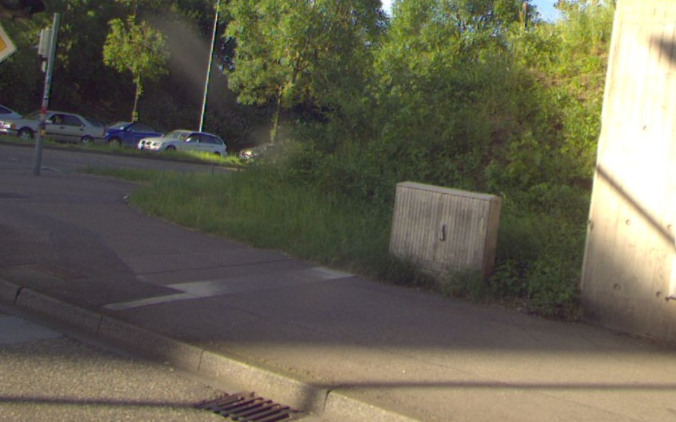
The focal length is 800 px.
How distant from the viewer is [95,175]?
1996 cm

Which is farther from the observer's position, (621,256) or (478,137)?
(478,137)

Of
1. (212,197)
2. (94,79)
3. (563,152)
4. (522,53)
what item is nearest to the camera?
(563,152)

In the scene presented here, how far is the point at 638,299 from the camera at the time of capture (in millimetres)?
7437

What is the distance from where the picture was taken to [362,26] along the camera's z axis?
81.8ft

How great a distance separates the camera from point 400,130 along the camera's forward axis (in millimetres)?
13955

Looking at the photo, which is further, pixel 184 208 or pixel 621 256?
pixel 184 208

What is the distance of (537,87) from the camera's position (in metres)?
13.0

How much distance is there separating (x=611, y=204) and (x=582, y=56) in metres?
7.21

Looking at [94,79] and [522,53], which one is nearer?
[522,53]

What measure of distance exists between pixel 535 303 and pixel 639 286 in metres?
1.01

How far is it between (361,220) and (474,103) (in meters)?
4.37

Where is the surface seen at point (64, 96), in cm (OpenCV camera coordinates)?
(-1789, -724, 5296)

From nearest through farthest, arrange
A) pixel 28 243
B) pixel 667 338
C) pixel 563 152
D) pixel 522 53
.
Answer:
1. pixel 667 338
2. pixel 28 243
3. pixel 563 152
4. pixel 522 53

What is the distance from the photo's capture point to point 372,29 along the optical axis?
2469 cm

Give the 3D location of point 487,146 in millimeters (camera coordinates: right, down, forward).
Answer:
(2248, -928, 11857)

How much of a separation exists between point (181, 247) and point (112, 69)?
49.1 meters

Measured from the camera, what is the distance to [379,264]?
28.9 ft

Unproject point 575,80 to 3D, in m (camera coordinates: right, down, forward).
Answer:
(3.96, -2.09, 13.12)

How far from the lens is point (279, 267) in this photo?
882 centimetres

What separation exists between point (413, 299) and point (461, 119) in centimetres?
483

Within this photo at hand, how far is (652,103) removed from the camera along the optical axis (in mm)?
7362

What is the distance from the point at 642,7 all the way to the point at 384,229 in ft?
12.9
